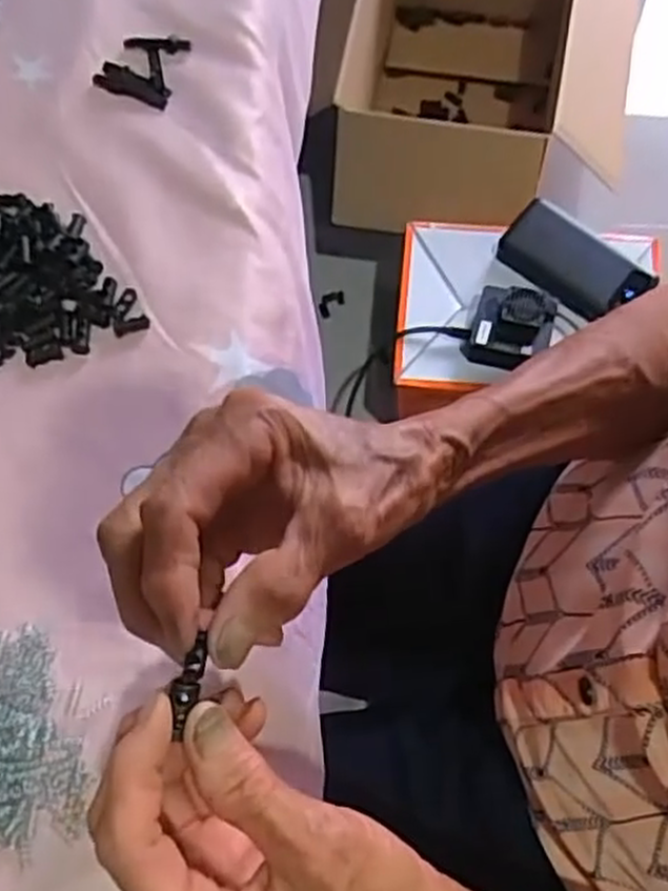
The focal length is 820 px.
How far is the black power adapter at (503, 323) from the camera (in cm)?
80.9
